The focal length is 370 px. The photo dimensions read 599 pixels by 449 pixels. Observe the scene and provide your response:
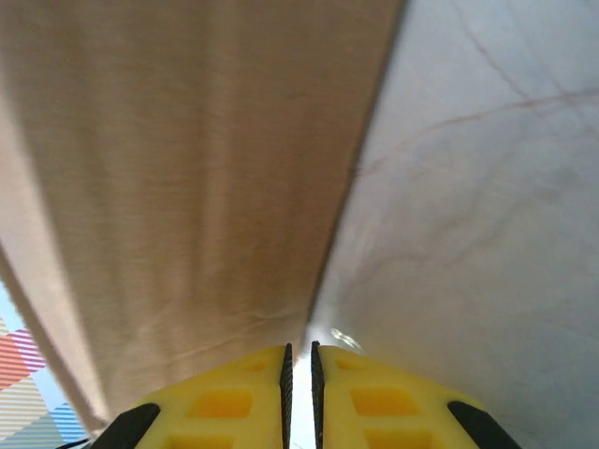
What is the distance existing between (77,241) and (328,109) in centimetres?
4.8

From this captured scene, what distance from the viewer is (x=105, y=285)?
68 mm

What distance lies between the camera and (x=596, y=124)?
0.044m

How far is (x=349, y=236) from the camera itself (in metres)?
0.078

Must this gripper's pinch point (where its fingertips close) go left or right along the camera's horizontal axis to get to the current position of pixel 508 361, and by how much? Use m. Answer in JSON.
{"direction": "right", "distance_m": 0.035}

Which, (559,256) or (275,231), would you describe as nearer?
(559,256)

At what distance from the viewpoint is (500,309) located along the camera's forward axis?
0.199ft

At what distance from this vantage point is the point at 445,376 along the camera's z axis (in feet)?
0.239

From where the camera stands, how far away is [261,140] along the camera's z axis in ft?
0.205

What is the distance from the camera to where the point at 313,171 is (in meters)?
0.069

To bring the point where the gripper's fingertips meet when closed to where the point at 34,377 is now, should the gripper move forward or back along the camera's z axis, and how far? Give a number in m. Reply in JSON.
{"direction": "forward", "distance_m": 0.525}

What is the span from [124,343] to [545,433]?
0.263 ft

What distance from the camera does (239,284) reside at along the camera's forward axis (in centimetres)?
7.9

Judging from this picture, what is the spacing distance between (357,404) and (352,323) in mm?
22

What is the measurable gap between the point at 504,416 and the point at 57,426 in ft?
2.677

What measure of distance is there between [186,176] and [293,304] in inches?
1.72

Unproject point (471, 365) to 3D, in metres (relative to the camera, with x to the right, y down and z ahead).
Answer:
(0.033, 0.026, 0.068)

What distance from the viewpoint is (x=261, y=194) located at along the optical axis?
2.68 inches

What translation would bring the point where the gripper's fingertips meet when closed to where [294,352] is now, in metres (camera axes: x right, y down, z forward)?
(-0.002, 0.002, 0.015)

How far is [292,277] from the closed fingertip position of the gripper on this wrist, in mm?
25

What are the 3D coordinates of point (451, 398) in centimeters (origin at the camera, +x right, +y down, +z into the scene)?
(2.7, 3.0, 6.2)

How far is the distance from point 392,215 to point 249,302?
0.037 meters

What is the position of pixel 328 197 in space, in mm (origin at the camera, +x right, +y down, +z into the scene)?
(7, -6, 74)
